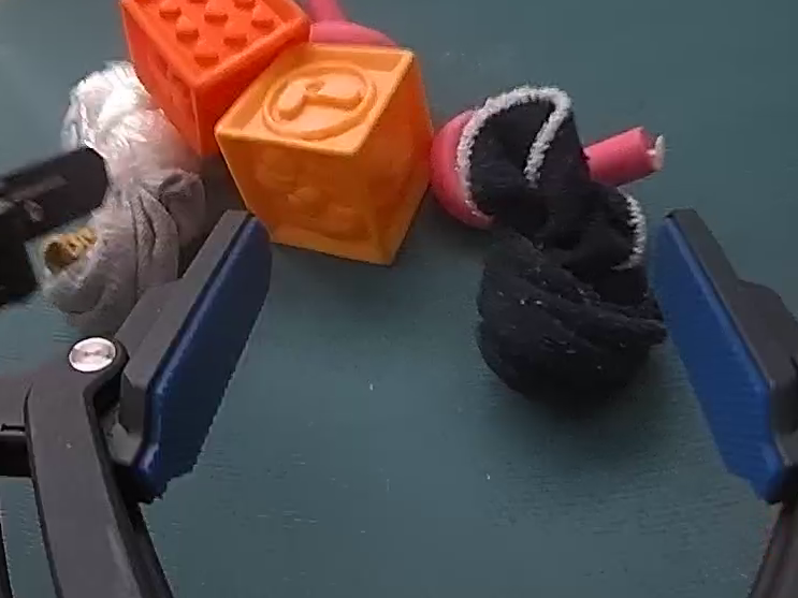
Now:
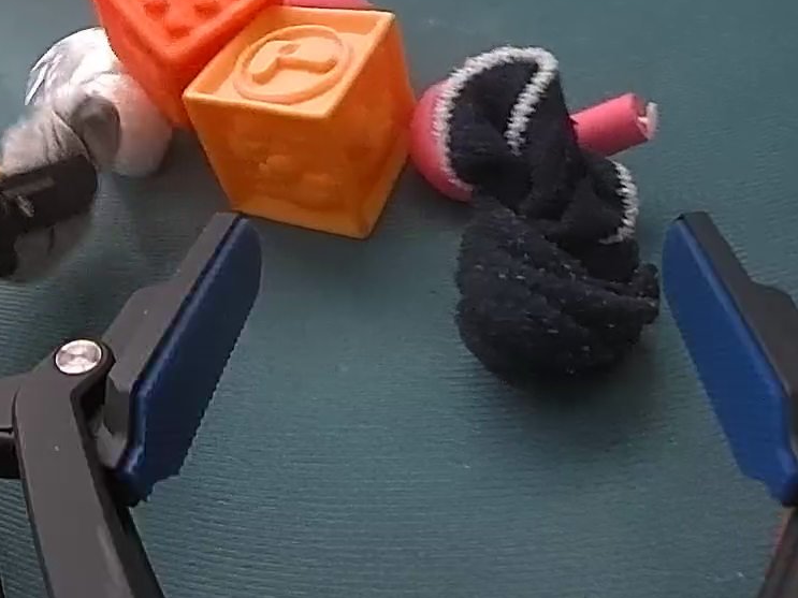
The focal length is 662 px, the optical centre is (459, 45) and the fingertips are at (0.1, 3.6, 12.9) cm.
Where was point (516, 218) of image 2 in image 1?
[533, 247]
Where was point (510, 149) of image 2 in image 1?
[528, 184]
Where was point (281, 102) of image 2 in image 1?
[309, 138]
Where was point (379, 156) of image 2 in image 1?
[400, 186]
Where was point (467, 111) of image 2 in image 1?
[488, 148]
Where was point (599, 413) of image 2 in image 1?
[611, 428]
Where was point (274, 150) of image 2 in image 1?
[302, 183]
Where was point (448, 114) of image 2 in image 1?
[469, 151]
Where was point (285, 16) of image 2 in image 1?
[311, 53]
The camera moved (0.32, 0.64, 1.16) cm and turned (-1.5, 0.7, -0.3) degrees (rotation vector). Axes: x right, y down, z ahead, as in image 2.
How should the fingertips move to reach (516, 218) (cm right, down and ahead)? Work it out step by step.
Same point in image 1: (533, 247)
Lens distortion: too large to triangulate
Estimated depth ~ 15.0 cm
Right of the camera = (x - centre x) * depth / focal length = (516 - 459) * 15.0 / 662 = 1.3 cm
Down from the camera = (y - centre y) * depth / focal length = (218 - 45) * 15.0 / 662 = 3.9 cm
Offset = (right, down, depth) - fingertips = (1.3, 3.9, 15.0) - (0.1, 3.6, 12.9) = (1.2, 0.3, 2.1) cm
Is that point where the fingertips would close? no
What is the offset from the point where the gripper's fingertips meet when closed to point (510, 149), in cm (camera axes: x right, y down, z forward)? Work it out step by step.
Same point in image 1: (528, 184)
Lens distortion: small
With the camera's turn undone = (528, 184) rotated by (1.5, -0.7, 0.3) degrees = (519, 166)
Disparity in y = 166 - 149 = 17 px
Pixels from centre = 166 - 45 = 121 px
Depth = (focal length * move down - pixels from centre * move ahead) / disparity = (662 * 0.64 - 121 * 1.16) / 17 = (423.68 - 140.36) / 17 = 283.32 / 17 = 16.7 cm
Right of the camera = (x - centre x) * depth / focal length = (510 - 459) * 16.7 / 662 = 1.3 cm
Down from the camera = (y - centre y) * depth / focal length = (149 - 45) * 16.7 / 662 = 2.6 cm
Offset = (right, down, depth) - fingertips = (1.3, 2.6, 16.7) - (0.1, 3.6, 12.9) = (1.2, -1.0, 3.8) cm
Is that point where the fingertips would close? no
